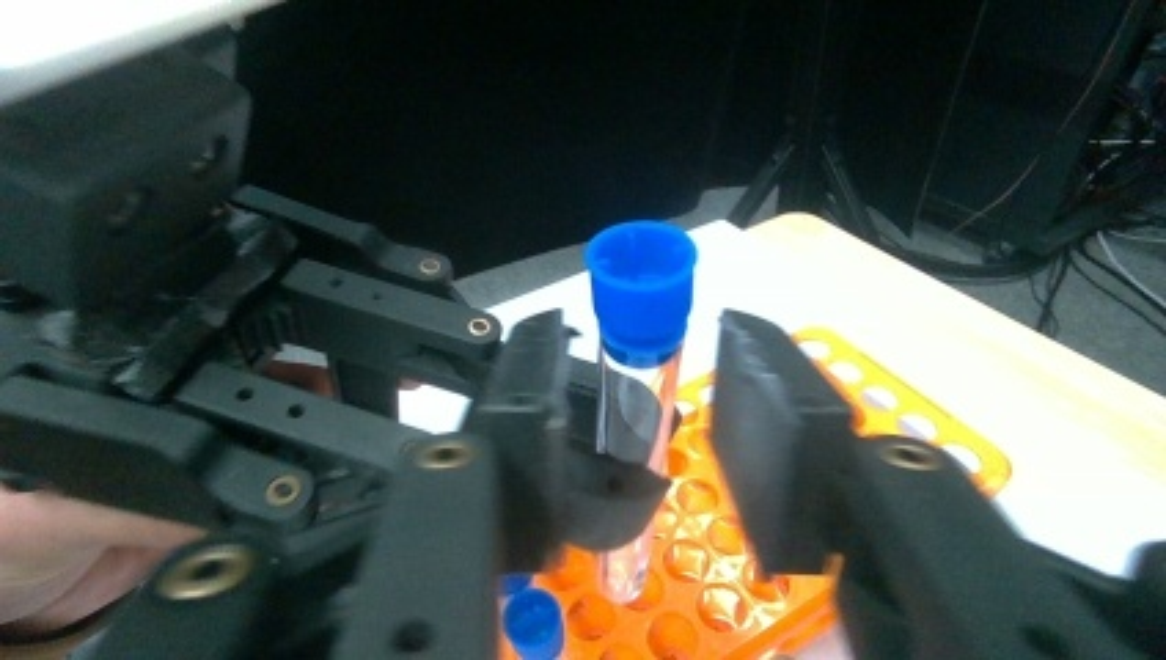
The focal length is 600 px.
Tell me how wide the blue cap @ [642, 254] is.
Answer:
1.4 cm
